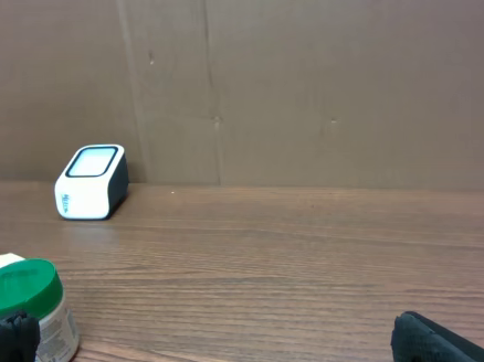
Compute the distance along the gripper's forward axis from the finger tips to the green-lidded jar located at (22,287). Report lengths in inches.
6.2in
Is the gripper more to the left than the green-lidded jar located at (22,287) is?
no
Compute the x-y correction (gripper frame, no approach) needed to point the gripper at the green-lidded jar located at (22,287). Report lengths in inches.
6.3in to the left / 4.5in down
